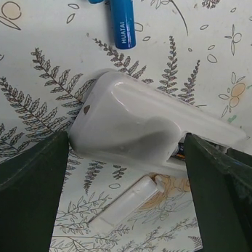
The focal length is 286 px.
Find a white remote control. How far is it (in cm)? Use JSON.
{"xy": [145, 123], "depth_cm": 15.3}
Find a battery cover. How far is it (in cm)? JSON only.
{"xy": [123, 202], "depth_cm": 20.7}
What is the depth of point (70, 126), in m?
0.15
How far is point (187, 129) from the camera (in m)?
0.17
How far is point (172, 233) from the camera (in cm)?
26.4
